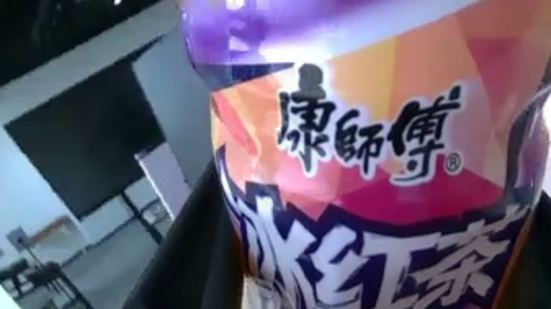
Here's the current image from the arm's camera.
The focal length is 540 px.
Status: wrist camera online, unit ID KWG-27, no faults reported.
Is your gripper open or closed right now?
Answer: Closed around a drink bottle, it appears.
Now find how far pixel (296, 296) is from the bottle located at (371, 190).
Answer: 2.3 centimeters
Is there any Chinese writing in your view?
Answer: Yes, there are large Chinese characters in view.
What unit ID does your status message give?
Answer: The unit ID is KWG-27.
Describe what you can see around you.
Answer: A drink bottle with an orange, red and purple label fills much of the view, with dark shapes on either side of its lower part. Behind it is a blurry, tilted room with a large black panel against a pale wall and some dark furniture at the lower left.
